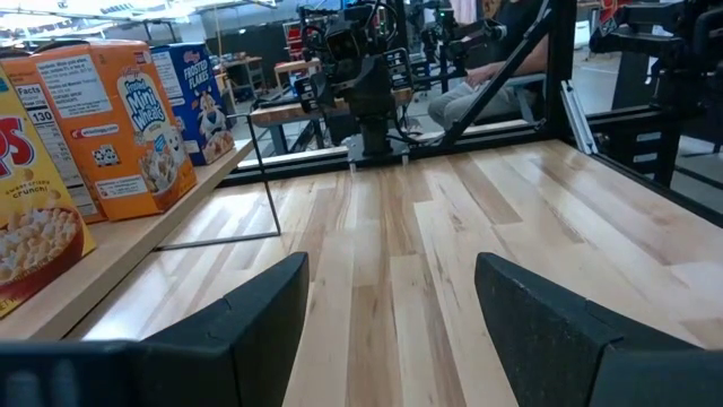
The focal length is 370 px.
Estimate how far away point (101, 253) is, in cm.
23.2
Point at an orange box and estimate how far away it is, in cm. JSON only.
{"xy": [98, 75], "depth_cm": 23.6}
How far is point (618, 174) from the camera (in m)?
0.546
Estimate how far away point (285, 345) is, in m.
0.085
